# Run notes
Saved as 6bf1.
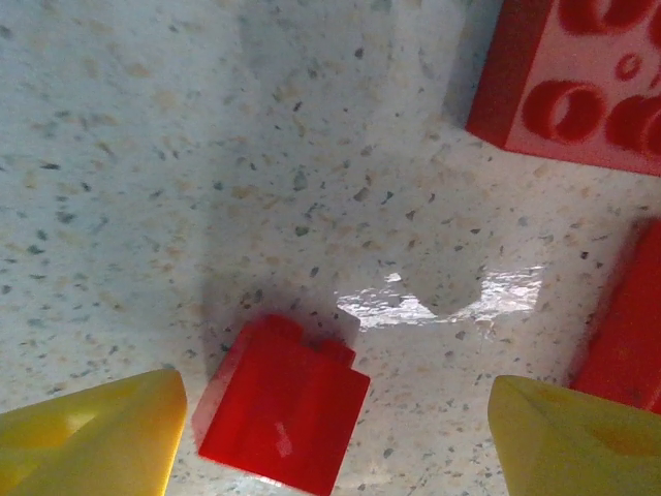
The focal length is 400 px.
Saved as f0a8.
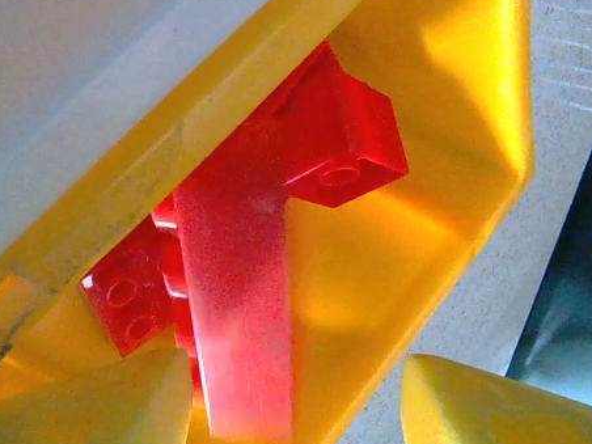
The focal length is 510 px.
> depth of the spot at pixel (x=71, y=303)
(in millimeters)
154 mm
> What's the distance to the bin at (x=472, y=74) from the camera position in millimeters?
146 mm
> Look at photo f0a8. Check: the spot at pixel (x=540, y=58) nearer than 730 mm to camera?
yep
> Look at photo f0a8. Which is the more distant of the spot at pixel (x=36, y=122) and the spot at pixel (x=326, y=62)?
the spot at pixel (x=326, y=62)
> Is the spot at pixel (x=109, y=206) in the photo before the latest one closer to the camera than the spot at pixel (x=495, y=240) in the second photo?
yep
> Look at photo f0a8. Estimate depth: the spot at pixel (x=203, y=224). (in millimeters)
123 mm
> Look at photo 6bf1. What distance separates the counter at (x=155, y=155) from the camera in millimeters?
85 mm
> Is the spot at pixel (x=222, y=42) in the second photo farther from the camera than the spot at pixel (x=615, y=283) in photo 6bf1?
nope
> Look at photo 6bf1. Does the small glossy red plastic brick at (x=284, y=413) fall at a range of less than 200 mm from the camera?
yep
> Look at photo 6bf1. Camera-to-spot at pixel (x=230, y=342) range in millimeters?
107 mm
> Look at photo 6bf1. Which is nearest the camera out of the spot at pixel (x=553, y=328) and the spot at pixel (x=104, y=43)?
the spot at pixel (x=104, y=43)
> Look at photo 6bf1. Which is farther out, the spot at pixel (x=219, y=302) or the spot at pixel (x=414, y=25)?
the spot at pixel (x=219, y=302)
